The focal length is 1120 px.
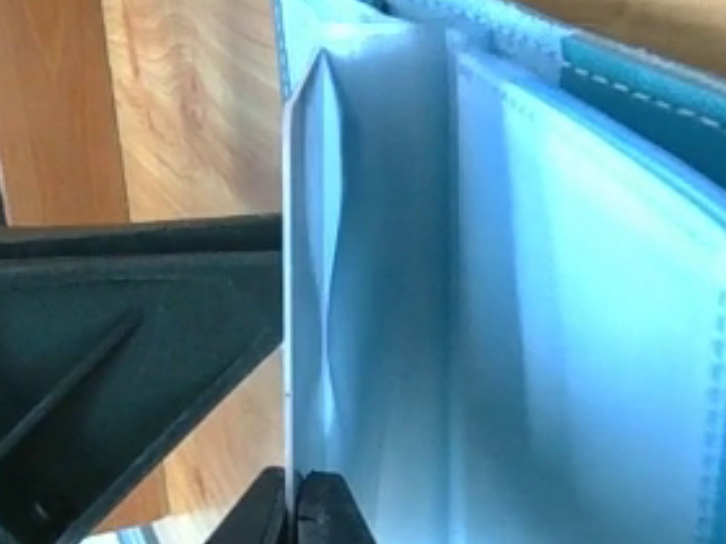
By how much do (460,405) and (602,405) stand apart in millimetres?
38

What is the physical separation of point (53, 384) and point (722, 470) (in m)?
0.159

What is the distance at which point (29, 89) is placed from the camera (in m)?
0.445

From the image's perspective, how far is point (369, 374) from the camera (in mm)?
148

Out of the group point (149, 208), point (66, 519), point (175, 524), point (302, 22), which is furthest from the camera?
point (175, 524)

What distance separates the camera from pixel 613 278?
0.106m

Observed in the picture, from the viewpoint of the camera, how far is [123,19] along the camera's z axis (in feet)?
1.334

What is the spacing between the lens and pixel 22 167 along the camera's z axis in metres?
0.454

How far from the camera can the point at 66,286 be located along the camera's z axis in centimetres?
21.8

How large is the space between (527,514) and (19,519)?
0.126 m

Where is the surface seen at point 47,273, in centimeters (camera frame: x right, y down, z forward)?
(-6.1, 0.1, 21.7)

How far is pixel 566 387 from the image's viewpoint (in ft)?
0.390

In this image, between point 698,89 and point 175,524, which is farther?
point 175,524

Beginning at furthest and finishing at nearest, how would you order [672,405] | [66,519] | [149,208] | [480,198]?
[149,208]
[66,519]
[480,198]
[672,405]

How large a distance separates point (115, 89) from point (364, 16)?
32.4cm

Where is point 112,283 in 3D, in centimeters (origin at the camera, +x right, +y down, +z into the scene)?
(-4.9, 0.3, 21.8)

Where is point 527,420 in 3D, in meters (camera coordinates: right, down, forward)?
(0.019, 0.018, 0.130)

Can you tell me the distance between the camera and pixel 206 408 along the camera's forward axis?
0.736 feet

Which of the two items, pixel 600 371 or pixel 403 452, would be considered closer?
pixel 600 371

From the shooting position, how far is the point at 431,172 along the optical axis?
0.463 feet

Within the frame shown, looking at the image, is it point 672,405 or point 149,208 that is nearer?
point 672,405

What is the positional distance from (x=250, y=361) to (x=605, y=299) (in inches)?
4.88

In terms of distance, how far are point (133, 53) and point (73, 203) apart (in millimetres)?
95
